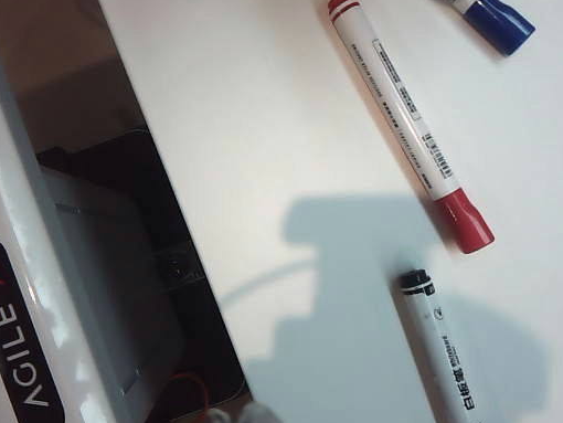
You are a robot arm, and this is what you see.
> What's the depth to the surface at x=233, y=200 in cm? A rough figure will do.
27 centimetres.
> What's the depth to the surface at x=198, y=96 in cm? A rough figure will do.
27 centimetres.
> What's the depth to the surface at x=190, y=334 in cm? A rough figure will do.
93 centimetres.
> What's the depth to the surface at x=95, y=297 in cm? A rough figure will do.
57 centimetres.
> What's the depth to the surface at x=282, y=120 in cm? A rough figure will do.
26 centimetres.
